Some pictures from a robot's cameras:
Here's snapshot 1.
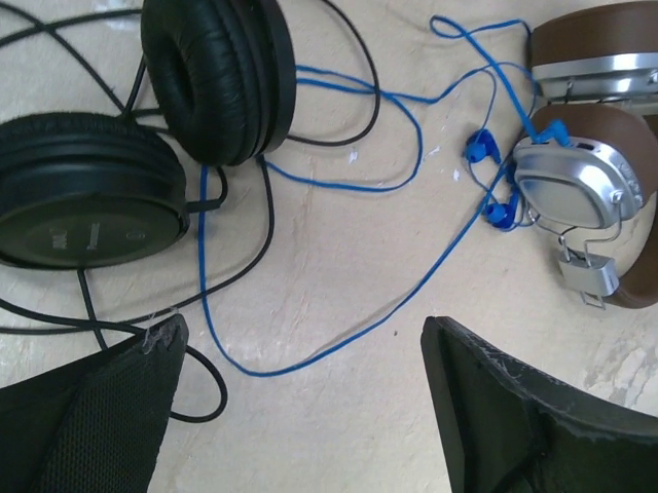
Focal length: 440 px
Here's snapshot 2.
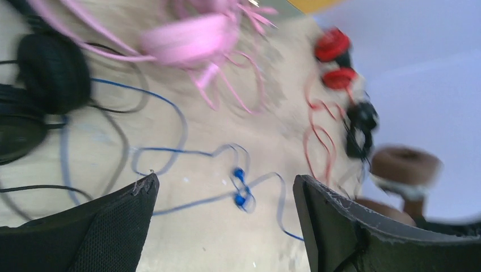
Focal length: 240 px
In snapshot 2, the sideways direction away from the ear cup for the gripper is right.
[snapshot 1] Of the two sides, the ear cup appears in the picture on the right.
